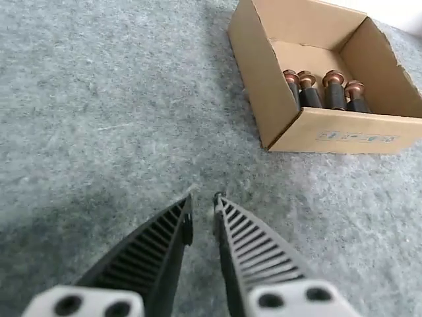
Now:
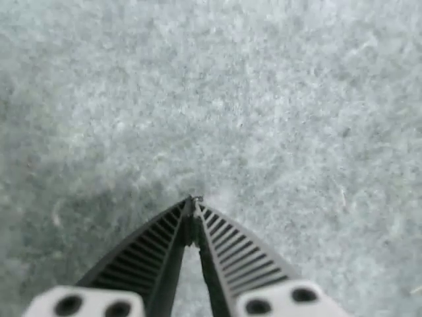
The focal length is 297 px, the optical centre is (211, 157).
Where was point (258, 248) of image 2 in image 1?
on the gripper
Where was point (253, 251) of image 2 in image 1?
on the gripper
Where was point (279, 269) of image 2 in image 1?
on the gripper
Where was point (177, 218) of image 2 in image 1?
on the gripper
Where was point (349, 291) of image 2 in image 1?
out of view
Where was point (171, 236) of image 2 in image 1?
on the gripper
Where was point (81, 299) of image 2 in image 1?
on the gripper
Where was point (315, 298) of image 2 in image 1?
on the gripper
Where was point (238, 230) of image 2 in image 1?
on the gripper
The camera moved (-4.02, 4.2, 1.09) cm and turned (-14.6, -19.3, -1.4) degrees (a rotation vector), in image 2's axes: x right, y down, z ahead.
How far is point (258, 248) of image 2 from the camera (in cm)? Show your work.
In image 1: it moves with the camera, so can't triangulate
Depth by eye ≈ 9.5 cm
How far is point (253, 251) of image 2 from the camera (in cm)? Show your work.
In image 1: it moves with the camera, so can't triangulate
Depth by eye ≈ 9.4 cm
